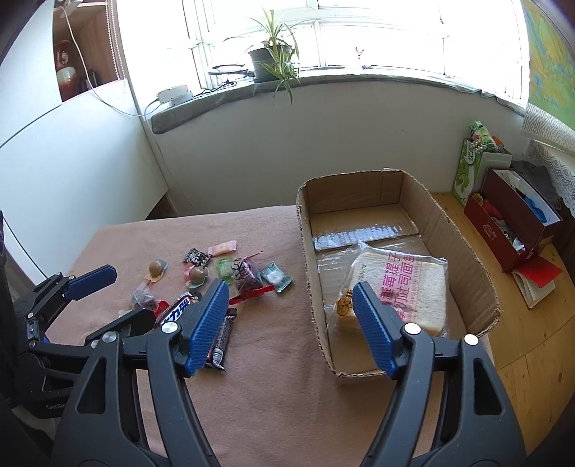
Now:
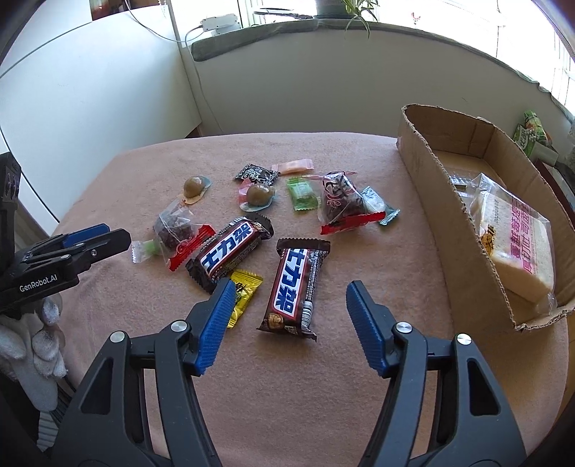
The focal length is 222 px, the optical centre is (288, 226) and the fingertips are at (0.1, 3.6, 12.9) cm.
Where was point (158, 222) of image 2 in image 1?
[133, 298]
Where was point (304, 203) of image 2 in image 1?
[226, 280]
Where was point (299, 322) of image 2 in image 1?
[212, 360]
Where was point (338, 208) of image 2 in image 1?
[239, 286]
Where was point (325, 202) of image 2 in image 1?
[234, 281]
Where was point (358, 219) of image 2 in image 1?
[254, 292]
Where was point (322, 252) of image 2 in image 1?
[230, 316]
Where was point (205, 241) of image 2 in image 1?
[162, 312]
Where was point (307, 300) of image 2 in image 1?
[217, 347]
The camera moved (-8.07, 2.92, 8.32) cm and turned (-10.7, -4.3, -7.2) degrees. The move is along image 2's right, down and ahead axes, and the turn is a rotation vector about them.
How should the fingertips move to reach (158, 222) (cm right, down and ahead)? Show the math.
Match in image 1: (133, 298)
Lens distortion: too large to triangulate
Estimated depth ≈ 18.3 cm
Right of the camera ≈ -12.2 cm
Down from the camera ≈ -0.4 cm
From the fingertips = (right, down, depth) − fingertips = (-12.2, -0.4, 18.3) − (0.1, 3.6, 12.9) = (-12.3, -4.0, 5.4) cm
Between the fingers? no
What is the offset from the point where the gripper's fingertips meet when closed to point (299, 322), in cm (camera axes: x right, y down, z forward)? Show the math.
Match in image 1: (212, 360)
Lens distortion: too large to triangulate
Estimated depth ≈ 12.1 cm
Right of the camera ≈ 0.6 cm
Down from the camera ≈ 5.6 cm
From the fingertips = (right, down, depth) − fingertips = (0.6, 5.6, 12.1) − (0.1, 3.6, 12.9) = (0.5, 2.0, -0.8) cm
Between the fingers? maybe
